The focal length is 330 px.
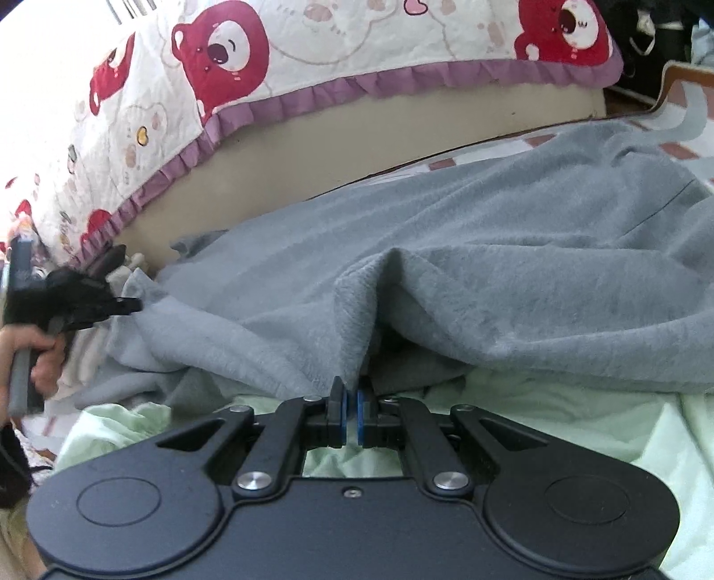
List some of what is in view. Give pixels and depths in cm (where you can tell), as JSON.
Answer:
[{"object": "grey garment", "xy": [469, 277]}, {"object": "bear-print quilt", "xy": [313, 49], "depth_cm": 42.6}, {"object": "pale green cloth", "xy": [558, 415], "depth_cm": 12.5}, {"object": "patterned mat", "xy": [678, 147]}]

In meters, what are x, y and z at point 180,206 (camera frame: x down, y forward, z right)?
(-0.213, 0.644, -0.372)

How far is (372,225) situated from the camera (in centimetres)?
39.1

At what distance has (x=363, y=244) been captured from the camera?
14.75 inches

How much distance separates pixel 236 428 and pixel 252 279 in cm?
38.2

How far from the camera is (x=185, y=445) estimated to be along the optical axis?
2.76 inches

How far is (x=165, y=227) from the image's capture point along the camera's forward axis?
0.680 metres

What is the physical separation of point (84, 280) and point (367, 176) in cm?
49.1

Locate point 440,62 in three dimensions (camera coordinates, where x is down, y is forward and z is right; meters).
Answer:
(-0.379, 0.407, 0.142)

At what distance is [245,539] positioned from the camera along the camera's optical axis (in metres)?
0.040

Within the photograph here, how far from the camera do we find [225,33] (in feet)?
1.319

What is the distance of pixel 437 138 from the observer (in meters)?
0.520

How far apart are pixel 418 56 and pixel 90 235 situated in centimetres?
87.7

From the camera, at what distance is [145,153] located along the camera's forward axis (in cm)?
54.7

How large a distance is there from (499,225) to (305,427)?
0.854 feet

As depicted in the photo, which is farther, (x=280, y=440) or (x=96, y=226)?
(x=96, y=226)

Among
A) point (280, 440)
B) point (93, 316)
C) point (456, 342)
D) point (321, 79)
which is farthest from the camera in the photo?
point (321, 79)

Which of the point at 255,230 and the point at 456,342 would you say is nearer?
the point at 456,342
